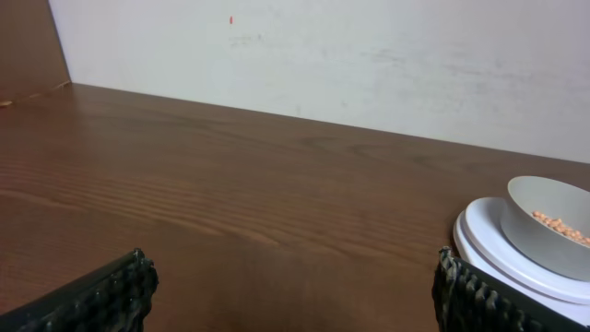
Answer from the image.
### Where is the bowl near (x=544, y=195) left-right relative to the gripper fingers, and how far? Answer in cm. A rough figure will do. Leave out the unit. Use signs: + is left.
-28

### i need the depth for the white scale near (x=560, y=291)
Answer in cm. A rough figure will do. Leave out the unit.
26

### wrist view, how much up or down to line the jaws with the white scale? Answer in cm. A rough figure will do. Leave out the unit. Count down as positive.
14

